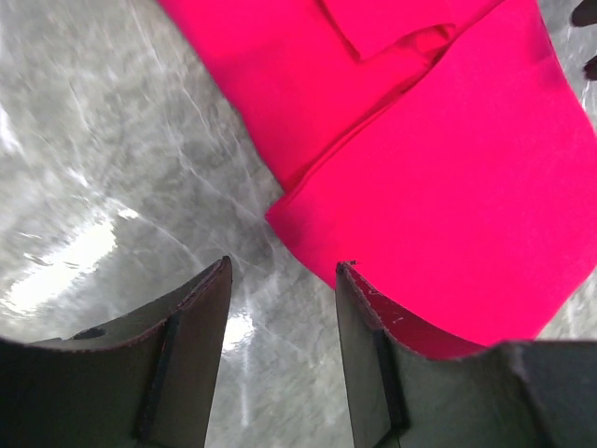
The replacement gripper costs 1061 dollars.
how far ahead along the gripper direction is the red t-shirt at (448, 168)
Approximately 0.086 meters.
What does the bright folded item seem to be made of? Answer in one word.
Fabric
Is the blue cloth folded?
The cloth is folded, but it is red rather than blue.
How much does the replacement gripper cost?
The replacement gripper costs 1061 dollars.
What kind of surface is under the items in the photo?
They are on a smooth, shiny grey surface with lighter, marble-like streaks.
